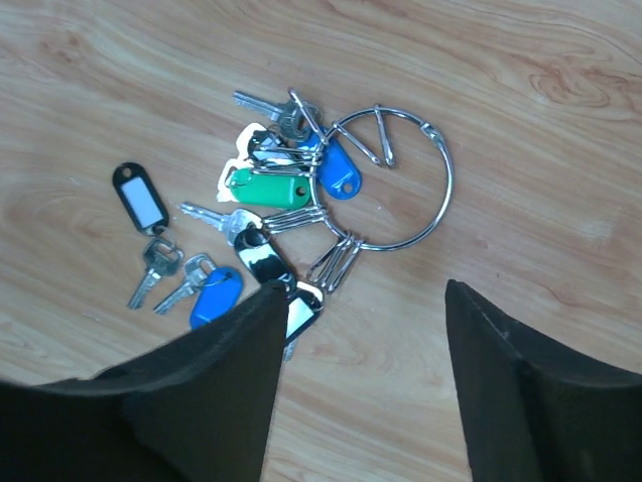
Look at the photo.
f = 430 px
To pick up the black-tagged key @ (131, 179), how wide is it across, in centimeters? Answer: around 2.2 cm
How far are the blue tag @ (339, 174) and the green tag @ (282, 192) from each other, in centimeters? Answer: around 3.5 cm
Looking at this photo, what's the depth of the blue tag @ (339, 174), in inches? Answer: around 10.1 in
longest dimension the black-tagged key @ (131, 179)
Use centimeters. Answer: around 4.8 cm
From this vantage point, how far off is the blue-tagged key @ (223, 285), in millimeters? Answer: around 267 mm
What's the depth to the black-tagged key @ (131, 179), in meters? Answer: around 0.265 m
